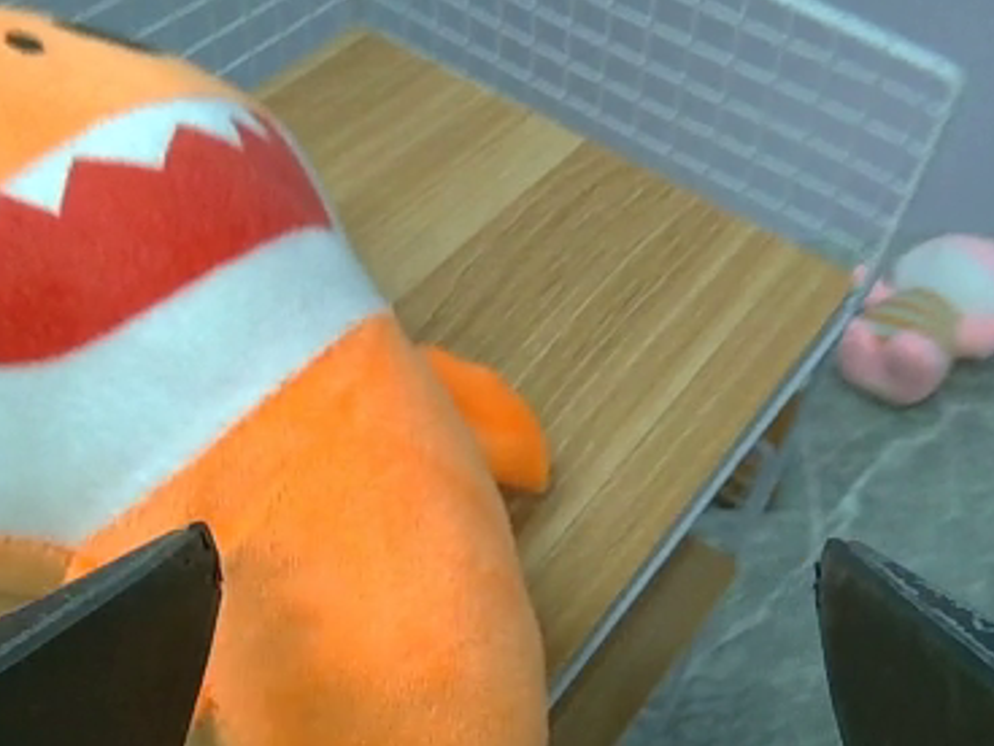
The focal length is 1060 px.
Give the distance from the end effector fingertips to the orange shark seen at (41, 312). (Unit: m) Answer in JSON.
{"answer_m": 0.081}
